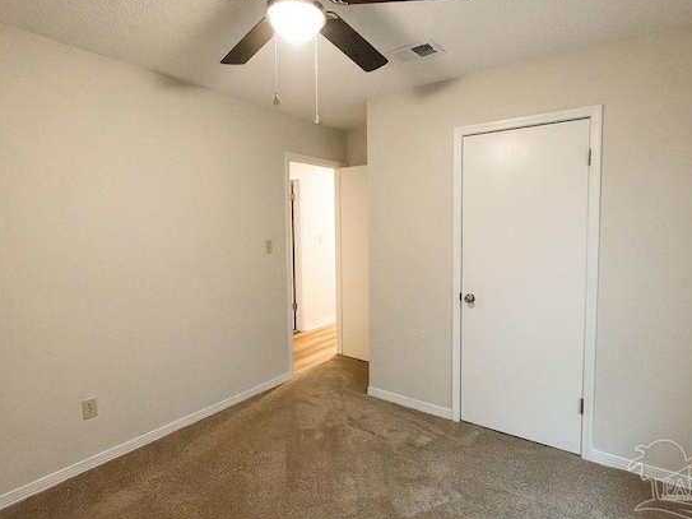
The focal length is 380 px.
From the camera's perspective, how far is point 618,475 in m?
2.08

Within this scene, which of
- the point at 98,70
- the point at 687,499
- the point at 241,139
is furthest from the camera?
the point at 241,139

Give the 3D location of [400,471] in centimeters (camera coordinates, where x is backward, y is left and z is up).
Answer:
(-219, -32, -121)

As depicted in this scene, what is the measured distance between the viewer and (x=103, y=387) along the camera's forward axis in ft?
7.78

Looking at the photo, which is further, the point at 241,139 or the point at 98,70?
the point at 241,139

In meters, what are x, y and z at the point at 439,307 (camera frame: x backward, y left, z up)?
(-2.76, -0.69, -0.35)

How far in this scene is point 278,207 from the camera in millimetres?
3354

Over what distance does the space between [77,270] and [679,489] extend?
350 centimetres

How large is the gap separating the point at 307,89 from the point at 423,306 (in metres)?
1.81

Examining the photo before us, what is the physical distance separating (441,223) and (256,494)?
1987 millimetres

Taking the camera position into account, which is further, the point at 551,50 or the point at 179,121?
the point at 179,121

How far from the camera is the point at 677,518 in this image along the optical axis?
177 cm

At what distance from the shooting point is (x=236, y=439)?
258 cm

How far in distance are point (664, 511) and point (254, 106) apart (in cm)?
363

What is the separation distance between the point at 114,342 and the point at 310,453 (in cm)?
138

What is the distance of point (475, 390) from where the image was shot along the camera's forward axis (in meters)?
2.65

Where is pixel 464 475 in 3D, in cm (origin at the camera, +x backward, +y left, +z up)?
(-213, -67, -121)

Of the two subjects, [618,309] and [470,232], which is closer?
[618,309]

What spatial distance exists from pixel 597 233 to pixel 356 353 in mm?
2676

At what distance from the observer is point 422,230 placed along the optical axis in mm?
2790

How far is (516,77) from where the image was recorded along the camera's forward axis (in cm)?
231

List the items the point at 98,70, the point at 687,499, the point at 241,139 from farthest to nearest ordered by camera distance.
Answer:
the point at 241,139
the point at 98,70
the point at 687,499

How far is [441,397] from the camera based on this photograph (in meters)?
2.81
